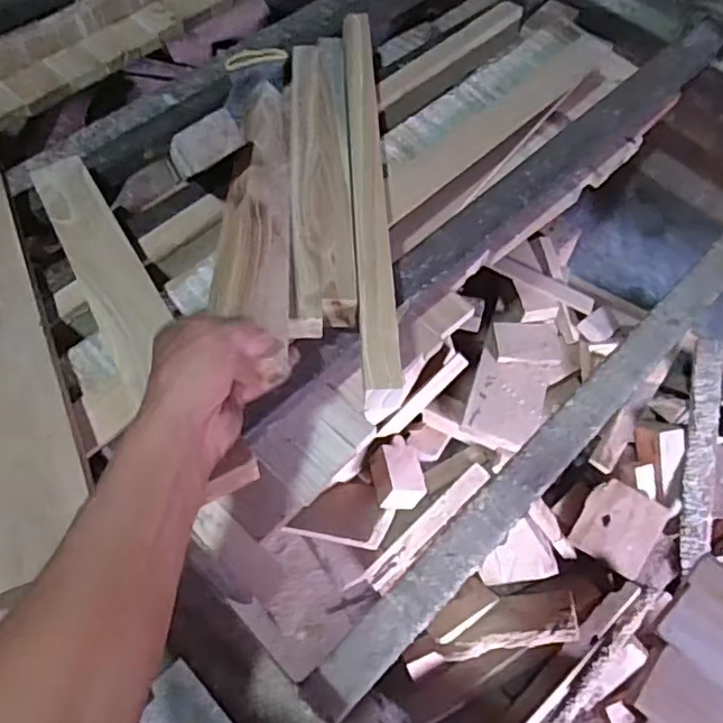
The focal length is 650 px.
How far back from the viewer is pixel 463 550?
68.2 cm

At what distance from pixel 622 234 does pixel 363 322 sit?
3.207 ft

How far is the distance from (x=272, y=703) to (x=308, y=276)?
36.6 centimetres

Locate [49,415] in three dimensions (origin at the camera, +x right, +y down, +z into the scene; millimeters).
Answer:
(-247, 43, 518)

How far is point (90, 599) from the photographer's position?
329 mm

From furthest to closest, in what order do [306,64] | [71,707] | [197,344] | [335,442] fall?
[306,64]
[335,442]
[197,344]
[71,707]

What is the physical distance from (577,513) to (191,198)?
3.083 feet

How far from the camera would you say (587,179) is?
2.946 feet

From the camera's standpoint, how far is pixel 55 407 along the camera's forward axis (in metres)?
0.52

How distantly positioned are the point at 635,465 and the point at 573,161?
2.328 feet

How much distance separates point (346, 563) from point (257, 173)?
0.91m

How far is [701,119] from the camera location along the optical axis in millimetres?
983

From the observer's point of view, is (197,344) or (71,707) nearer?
(71,707)

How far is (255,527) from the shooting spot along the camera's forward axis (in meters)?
0.65

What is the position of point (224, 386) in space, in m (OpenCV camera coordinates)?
(-0.092, 0.017, 0.441)

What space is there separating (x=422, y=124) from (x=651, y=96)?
330 millimetres

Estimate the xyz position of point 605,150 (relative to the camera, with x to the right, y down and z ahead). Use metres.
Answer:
(0.330, -0.285, 0.879)

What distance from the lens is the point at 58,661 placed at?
1.007 ft

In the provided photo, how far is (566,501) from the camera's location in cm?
129.2

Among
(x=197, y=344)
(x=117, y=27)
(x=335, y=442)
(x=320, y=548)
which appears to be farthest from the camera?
(x=320, y=548)

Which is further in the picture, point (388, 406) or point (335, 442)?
point (388, 406)

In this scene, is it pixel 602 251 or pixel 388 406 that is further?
pixel 602 251

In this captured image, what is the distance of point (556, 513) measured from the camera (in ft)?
4.23
